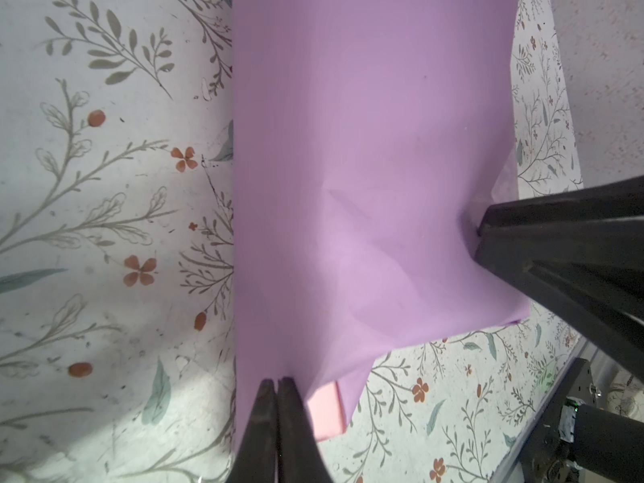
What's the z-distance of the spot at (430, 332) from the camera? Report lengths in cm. ~10.1cm.
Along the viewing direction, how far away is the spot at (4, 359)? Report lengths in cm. ~8.2cm.
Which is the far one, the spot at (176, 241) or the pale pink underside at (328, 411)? The pale pink underside at (328, 411).
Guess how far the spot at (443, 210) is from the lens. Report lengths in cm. ~11.5cm.
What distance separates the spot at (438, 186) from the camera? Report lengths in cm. ~11.2cm.
